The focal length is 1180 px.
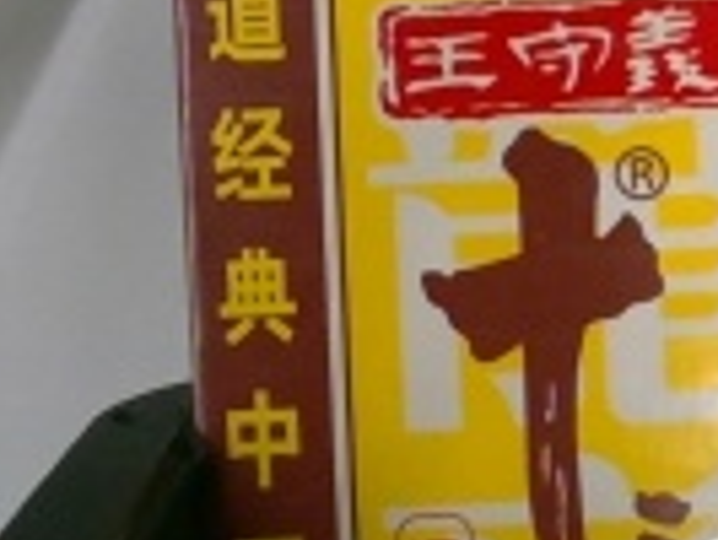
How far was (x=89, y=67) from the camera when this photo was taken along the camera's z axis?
20.1cm

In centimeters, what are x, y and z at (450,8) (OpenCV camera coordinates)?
(0.7, -1.8, 8.4)

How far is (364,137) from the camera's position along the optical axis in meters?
0.083

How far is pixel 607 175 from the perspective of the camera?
0.266 ft

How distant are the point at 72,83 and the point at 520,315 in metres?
0.138

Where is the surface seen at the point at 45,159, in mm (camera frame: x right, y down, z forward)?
(-51, -18, 199)

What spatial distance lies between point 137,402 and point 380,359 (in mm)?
21

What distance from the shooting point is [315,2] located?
0.085 metres

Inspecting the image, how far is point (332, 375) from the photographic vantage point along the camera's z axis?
0.082m

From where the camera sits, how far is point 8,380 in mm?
191

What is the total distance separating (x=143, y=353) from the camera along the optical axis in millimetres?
184

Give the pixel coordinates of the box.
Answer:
(569, 423)

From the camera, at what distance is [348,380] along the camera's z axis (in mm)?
81
